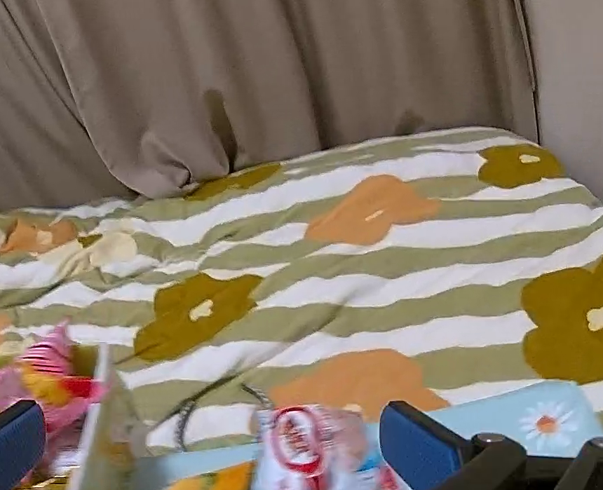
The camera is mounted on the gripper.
Question: is point (242, 57) further away than 0.56m from cam
Write 1 for yes and 0 for no.
Answer: 1

Question: closer to camera: point (336, 398) or point (75, 291)?
Answer: point (336, 398)

Question: From this vantage point, how far off is point (425, 404) in metres?
Answer: 0.66m

Question: What is the direct line distance between point (425, 404) and point (405, 71) in metres?
Answer: 0.97m

Question: What distance is point (196, 179) from the camera at in metres?
Answer: 1.38m

Question: What's the distance from my viewpoint to point (405, 71) in metres?
Answer: 1.34m

